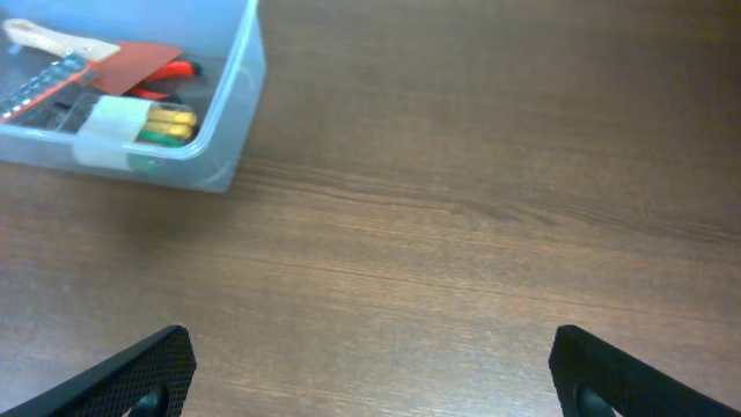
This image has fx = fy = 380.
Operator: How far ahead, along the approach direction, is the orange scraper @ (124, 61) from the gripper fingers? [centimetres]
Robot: The orange scraper @ (124, 61) is 34.2 centimetres ahead.
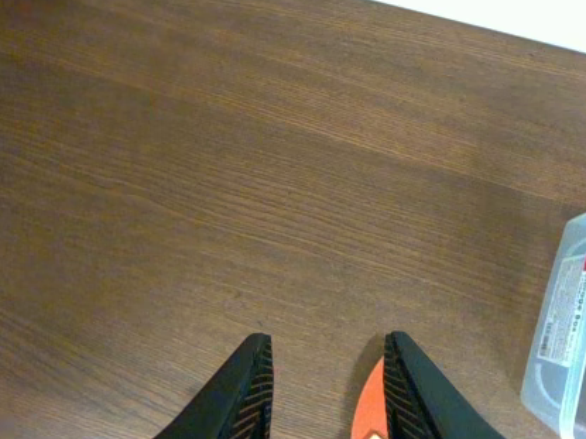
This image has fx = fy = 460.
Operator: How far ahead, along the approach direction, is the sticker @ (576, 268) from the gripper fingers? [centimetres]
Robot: The sticker @ (576, 268) is 20.9 centimetres ahead.
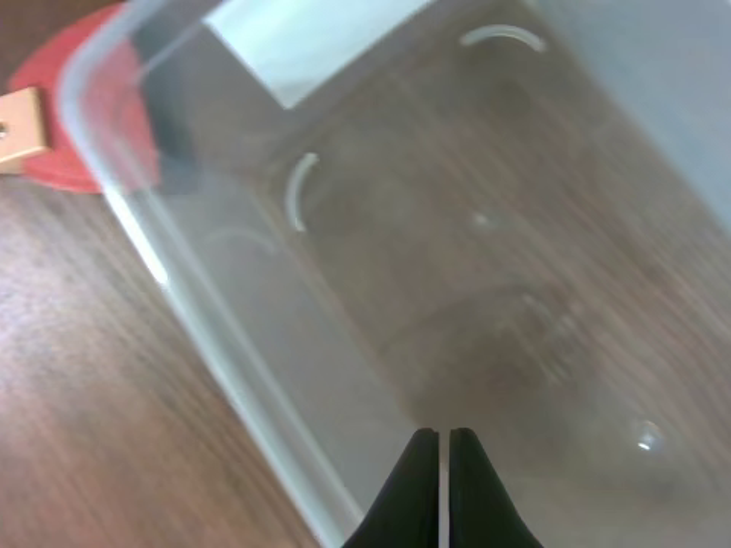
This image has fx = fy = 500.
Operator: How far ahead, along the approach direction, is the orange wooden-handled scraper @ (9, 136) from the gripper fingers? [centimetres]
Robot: The orange wooden-handled scraper @ (9, 136) is 18.0 centimetres ahead.
